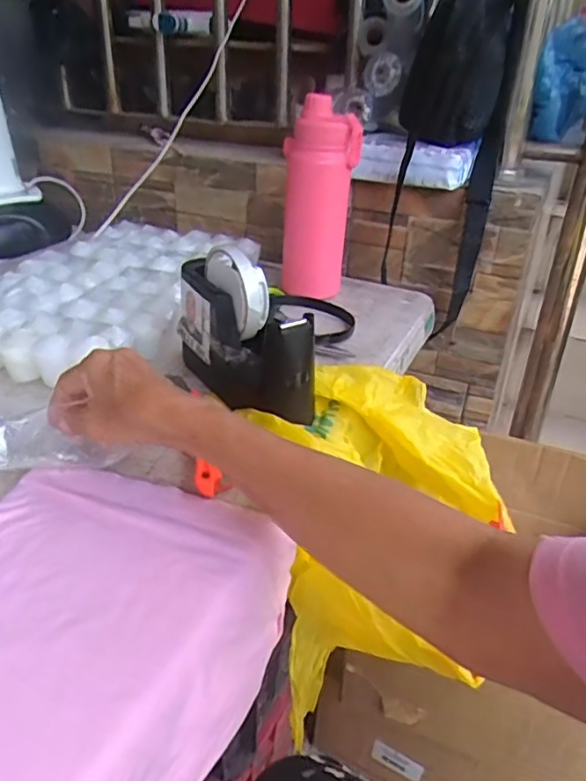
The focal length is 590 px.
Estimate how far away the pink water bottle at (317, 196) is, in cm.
77.5
